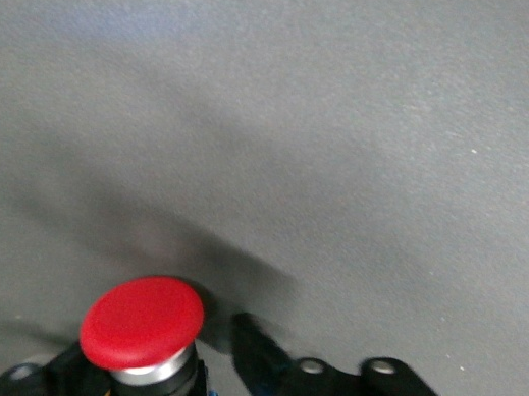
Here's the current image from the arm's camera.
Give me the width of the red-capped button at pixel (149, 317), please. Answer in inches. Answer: Around 1.5 inches across.
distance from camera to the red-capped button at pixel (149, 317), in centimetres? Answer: The red-capped button at pixel (149, 317) sits about 12.0 centimetres away.
